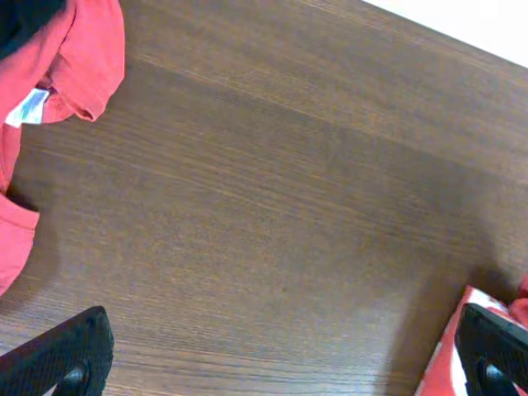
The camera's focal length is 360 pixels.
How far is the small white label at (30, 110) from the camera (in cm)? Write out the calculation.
Real size ≈ 3.9 cm
Edges: (16, 126), (48, 93)
Size in pixels = √((48 − 16)² + (126 − 93)²) = 46 px
Distance from the camera = focal length × real size ÷ size in pixels = 360 × 3.9 ÷ 46 = 30.5 cm
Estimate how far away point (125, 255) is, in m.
0.310
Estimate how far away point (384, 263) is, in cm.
36.7
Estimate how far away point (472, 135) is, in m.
0.410
